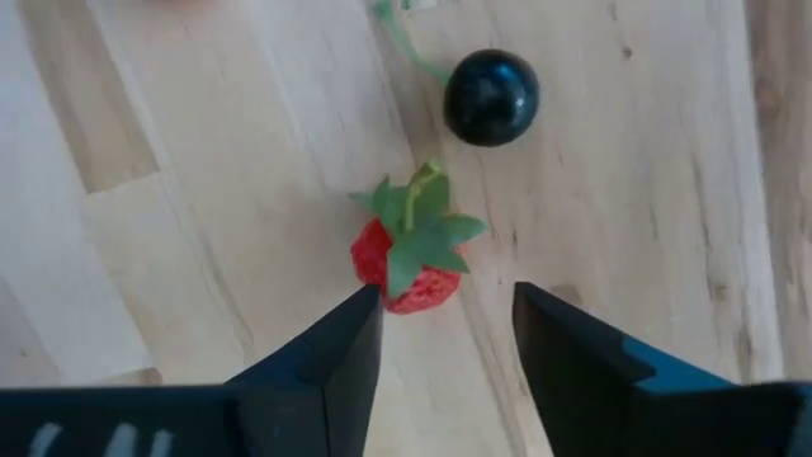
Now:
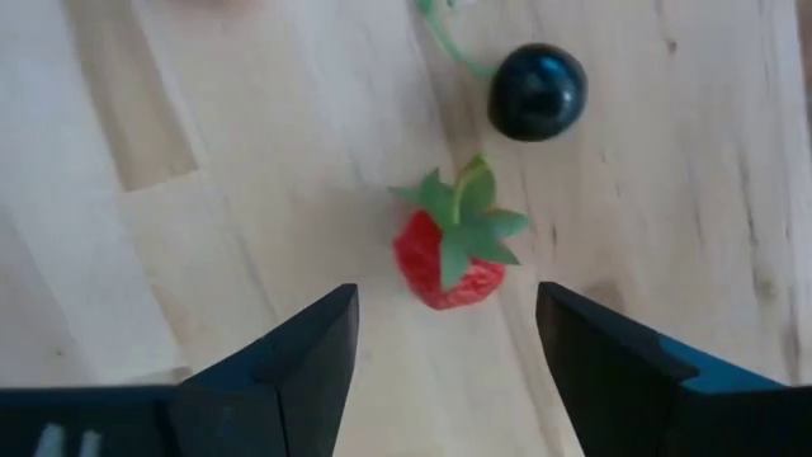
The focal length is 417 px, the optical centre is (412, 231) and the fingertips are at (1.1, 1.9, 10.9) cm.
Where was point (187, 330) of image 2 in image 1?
[154, 332]
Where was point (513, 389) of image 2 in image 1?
[476, 389]
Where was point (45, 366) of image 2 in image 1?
[11, 367]
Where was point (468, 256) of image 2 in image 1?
[418, 262]
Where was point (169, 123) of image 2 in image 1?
[130, 125]
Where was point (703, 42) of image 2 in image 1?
[658, 50]
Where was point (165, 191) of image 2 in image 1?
[127, 192]
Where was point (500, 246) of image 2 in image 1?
[452, 253]
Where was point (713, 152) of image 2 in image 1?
[668, 157]
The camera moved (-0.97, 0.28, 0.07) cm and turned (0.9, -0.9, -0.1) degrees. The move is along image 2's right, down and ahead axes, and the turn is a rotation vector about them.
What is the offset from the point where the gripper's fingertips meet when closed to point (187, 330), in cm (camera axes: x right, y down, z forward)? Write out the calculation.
In image 1: (154, 332)
Lens distortion: small
Corrected for the turn = (154, 332) rotated by (-0.9, 0.9, 0.1) degrees = (162, 338)
Shift in x = 162 - 187 = -25 px
Pixels from centre = 162 - 412 = -250 px
Depth = (focal length * move right - pixels from centre * move ahead) / shift = (417 * (-0.97) - (-250) * 0.07) / (-25) = (-404.49 - (-17.5)) / (-25) = -386.99 / (-25) = 15.5 cm
Right of the camera = (x - centre x) * depth / focal length = (187 - 412) * 15.5 / 417 = -8.4 cm
Down from the camera = (y - centre y) * depth / focal length = (330 - 231) * 15.5 / 417 = 3.7 cm
Offset = (right, down, depth) - fingertips = (-8.4, 3.7, 15.5) - (1.1, 1.9, 10.9) = (-9.5, 1.8, 4.6) cm
Between the fingers? no
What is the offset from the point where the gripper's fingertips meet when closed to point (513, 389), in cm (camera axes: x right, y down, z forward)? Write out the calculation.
In image 1: (476, 389)
Lens distortion: small
Corrected for the turn = (476, 389) rotated by (-0.9, 0.9, 0.1) degrees = (483, 397)
Shift in x = 483 - 513 = -30 px
Pixels from centre = 483 - 412 = 71 px
Depth = (focal length * move right - pixels from centre * move ahead) / shift = (417 * (-0.97) - 71 * 0.07) / (-30) = (-404.49 - 4.97) / (-30) = -409.46 / (-30) = 13.6 cm
Right of the camera = (x - centre x) * depth / focal length = (513 - 412) * 13.6 / 417 = 3.3 cm
Down from the camera = (y - centre y) * depth / focal length = (389 - 231) * 13.6 / 417 = 5.2 cm
Offset = (right, down, depth) - fingertips = (3.3, 5.2, 13.6) - (1.1, 1.9, 10.9) = (2.2, 3.3, 2.7) cm
Between the fingers? no
